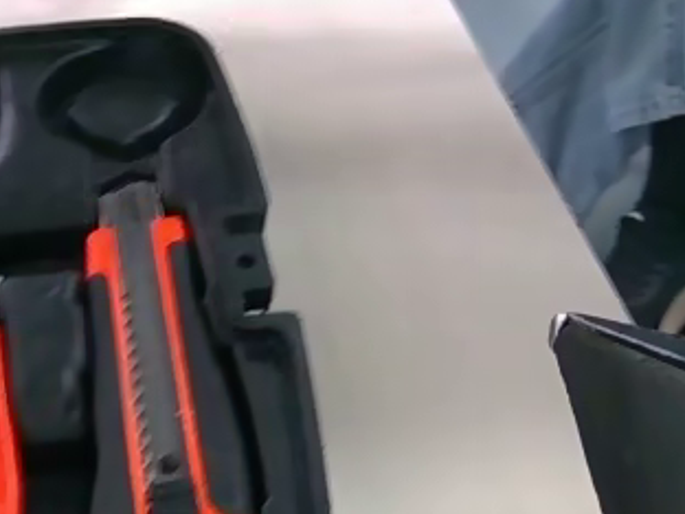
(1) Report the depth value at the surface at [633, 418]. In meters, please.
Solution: It's 0.091m away.
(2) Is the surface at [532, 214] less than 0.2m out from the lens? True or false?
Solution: false
